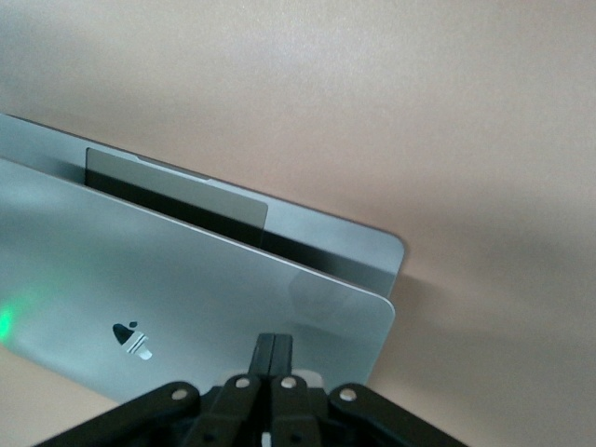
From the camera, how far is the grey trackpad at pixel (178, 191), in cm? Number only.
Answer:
23.4
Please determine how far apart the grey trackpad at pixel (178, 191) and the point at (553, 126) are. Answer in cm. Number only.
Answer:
21.4
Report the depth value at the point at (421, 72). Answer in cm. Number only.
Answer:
18.5
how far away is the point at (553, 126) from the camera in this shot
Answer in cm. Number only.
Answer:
17.6
